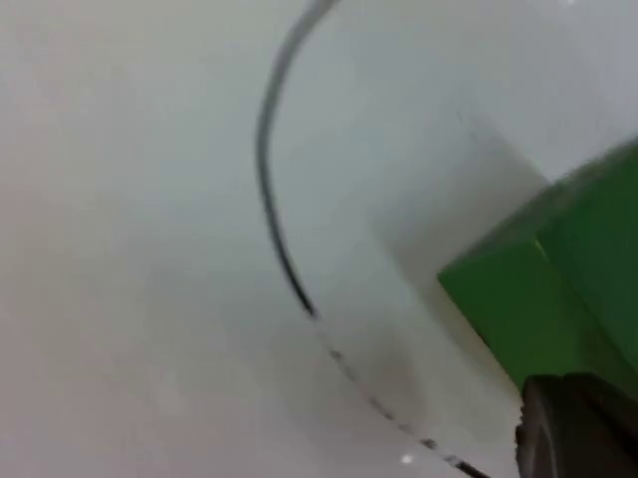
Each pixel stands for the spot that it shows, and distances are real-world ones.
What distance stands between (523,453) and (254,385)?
0.233 ft

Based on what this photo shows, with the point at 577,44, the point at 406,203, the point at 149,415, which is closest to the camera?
the point at 149,415

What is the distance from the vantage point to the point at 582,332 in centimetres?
13.7

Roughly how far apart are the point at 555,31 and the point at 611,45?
21mm

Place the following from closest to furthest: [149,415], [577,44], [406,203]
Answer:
1. [149,415]
2. [406,203]
3. [577,44]

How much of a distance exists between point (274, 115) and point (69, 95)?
0.06 metres

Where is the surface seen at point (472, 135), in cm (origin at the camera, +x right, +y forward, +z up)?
(4.6, 18.8, 3.5)

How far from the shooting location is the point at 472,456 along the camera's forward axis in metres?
0.17

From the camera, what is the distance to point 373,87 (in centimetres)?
18.3

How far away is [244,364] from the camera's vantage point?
162 millimetres

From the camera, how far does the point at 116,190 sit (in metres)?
0.16

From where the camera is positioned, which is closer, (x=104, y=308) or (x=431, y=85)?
(x=104, y=308)

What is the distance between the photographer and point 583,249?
5.19 inches

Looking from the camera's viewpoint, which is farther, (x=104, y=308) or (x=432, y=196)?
(x=432, y=196)

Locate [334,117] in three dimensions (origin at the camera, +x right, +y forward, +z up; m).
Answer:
(0.003, 0.179, 0.039)

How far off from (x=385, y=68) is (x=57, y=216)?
10.2 cm

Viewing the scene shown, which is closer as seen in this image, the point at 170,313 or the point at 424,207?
the point at 170,313

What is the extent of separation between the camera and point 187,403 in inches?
6.18

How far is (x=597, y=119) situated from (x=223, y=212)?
0.12 meters

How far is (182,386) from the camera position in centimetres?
15.8

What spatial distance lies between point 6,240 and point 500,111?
0.14 m

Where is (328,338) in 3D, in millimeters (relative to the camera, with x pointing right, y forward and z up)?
(1, 168, -24)

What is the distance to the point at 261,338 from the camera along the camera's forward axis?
0.537 feet
